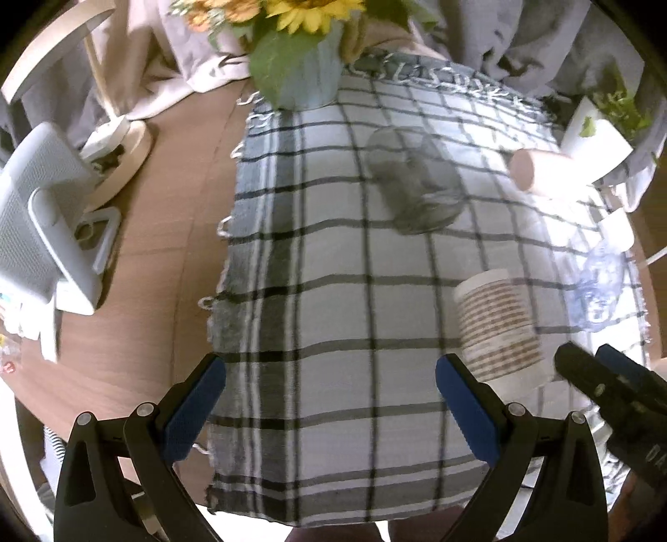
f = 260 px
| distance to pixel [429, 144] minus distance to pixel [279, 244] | 5.4 cm |
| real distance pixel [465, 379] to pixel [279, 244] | 18.0 cm |
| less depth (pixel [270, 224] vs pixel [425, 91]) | Pixel [270, 224] |
